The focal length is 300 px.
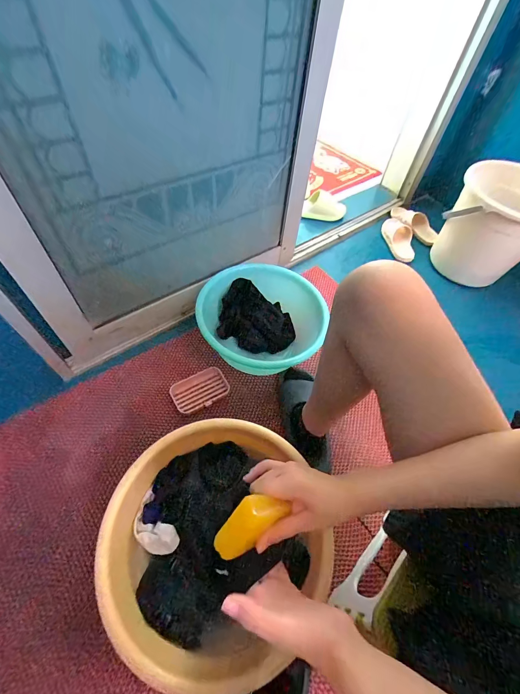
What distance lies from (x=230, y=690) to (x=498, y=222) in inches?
44.85

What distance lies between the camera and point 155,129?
0.528 m

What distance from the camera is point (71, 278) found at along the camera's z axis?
0.572 m

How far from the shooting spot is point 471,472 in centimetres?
30.2

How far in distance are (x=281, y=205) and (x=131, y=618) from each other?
889mm

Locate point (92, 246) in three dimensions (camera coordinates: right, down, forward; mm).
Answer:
(-316, -188, 564)

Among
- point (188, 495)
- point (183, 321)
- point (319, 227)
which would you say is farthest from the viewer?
point (319, 227)

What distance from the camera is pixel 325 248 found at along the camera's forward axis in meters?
1.039

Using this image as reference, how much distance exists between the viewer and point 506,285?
0.988 m

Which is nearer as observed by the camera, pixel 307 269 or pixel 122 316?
pixel 122 316

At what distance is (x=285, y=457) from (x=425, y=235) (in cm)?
97.5

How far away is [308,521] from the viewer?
1.004 ft

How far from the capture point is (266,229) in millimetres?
857

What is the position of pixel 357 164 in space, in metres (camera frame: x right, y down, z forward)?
(0.417, -0.776, 1.274)

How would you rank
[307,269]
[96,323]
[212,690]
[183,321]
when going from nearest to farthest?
[212,690] < [96,323] < [183,321] < [307,269]

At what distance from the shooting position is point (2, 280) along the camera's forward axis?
1.634 ft

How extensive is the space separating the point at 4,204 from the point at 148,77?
28.2cm

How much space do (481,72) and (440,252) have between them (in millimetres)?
539

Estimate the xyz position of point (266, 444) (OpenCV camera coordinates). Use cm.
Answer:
(1.2, 18.7, 57.4)

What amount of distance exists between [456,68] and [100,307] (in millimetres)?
1171

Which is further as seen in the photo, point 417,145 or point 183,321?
point 417,145

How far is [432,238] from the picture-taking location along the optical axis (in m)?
1.091

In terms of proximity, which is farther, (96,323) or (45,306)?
(96,323)
